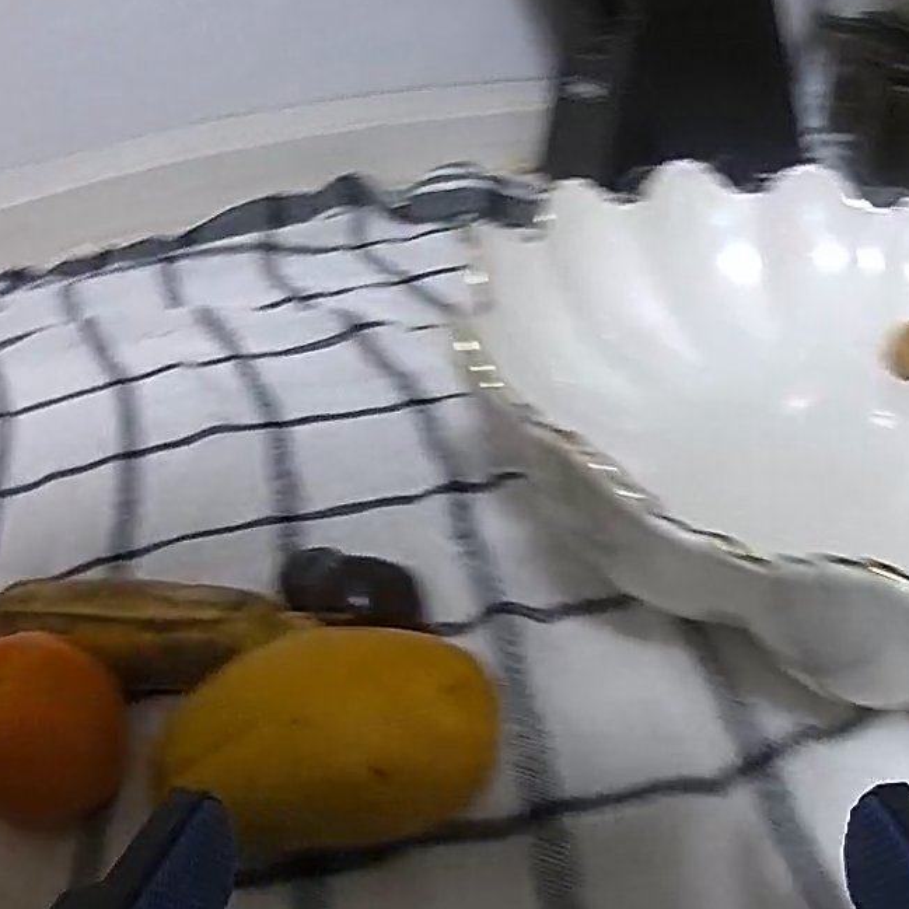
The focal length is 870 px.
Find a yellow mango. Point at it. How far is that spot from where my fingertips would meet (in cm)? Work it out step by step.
Where the fingertips would meet: pixel (545, 791), depth ~ 12.9 cm
Yellow mango: pixel (334, 737), depth ~ 15.9 cm
Ahead = object depth - fingertip depth = 15.9 - 12.9 = 3.0 cm
Right of the fingertips ~ -4.0 cm
Down from the fingertips ~ -0.1 cm
Distance = sqrt(ahead**2 + right**2 + down**2) = sqrt(3.0**2 + (-4.0)**2 + (-0.1)**2) = 5.0 cm
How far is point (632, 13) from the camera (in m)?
0.422
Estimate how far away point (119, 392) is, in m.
0.323
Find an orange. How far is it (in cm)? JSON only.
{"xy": [31, 712], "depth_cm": 15.8}
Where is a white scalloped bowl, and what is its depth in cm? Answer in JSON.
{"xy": [684, 350], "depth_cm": 32.1}
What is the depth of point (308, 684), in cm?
16.7
